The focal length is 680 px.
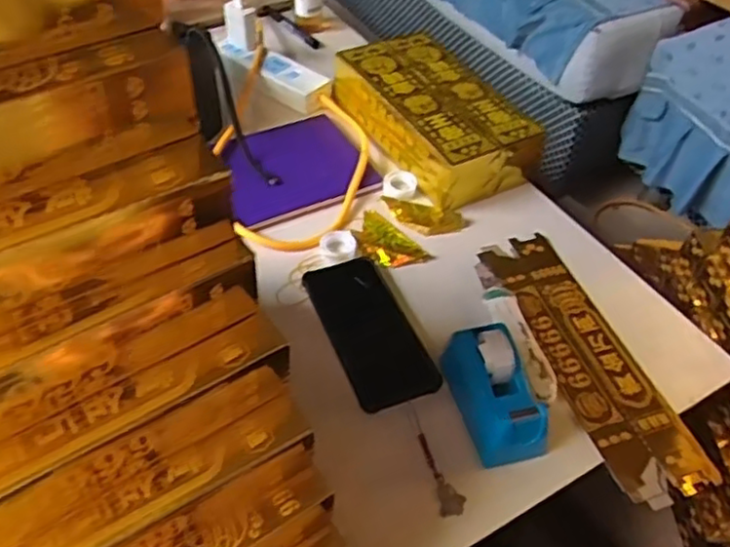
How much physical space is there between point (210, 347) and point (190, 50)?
48.4cm

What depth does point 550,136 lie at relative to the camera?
1458 millimetres

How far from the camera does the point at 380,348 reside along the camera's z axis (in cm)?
61.1

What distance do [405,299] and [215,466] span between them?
345mm

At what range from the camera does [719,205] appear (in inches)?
53.33

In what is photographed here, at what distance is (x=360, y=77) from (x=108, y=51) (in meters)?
0.569

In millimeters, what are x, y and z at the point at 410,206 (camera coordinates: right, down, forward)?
(50, -74, 741)

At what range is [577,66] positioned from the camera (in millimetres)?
1310

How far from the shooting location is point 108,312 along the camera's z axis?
12.17 inches

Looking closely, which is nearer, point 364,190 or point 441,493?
point 441,493

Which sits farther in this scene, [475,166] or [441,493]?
[475,166]

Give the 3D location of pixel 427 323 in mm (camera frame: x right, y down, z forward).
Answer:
(59, 47, 641)

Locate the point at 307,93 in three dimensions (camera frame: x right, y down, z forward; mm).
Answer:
(-73, -228, 853)

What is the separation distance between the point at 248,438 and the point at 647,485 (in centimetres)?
35.5

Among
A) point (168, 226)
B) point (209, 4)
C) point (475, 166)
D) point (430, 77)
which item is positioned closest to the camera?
point (168, 226)

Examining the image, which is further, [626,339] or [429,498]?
[626,339]

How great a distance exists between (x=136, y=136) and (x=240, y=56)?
2.134 ft

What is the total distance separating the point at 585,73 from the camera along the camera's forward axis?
1.304 m

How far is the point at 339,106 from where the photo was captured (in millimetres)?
876

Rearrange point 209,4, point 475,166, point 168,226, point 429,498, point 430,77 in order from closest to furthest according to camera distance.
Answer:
point 168,226 < point 429,498 < point 475,166 < point 430,77 < point 209,4

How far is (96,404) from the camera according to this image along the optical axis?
0.315 metres

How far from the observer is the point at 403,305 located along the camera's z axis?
65.4 cm

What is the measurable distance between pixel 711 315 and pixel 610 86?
2.704 ft
